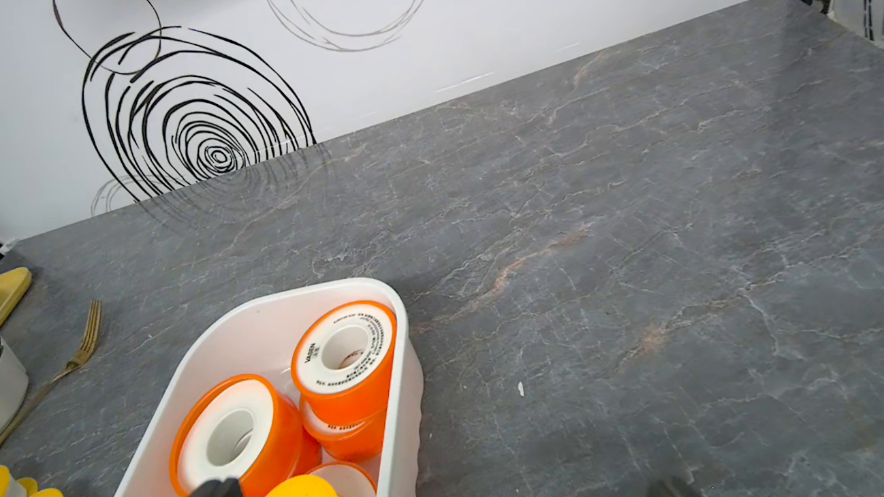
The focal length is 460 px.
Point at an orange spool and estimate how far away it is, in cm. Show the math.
Pixel: (344, 350)
Edges: (333, 425), (351, 302)
Apparent size = √((351 − 333)² + (425 − 302)²) = 124 px
Physical size ≈ 7.3 cm
Distance from the camera = focal length × physical size / apparent size = 460 × 7.3 / 124 = 27.1 cm
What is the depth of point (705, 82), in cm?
42.9
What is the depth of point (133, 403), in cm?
39.2
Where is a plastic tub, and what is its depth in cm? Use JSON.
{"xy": [248, 342], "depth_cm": 32.9}
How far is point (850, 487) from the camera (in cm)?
20.4
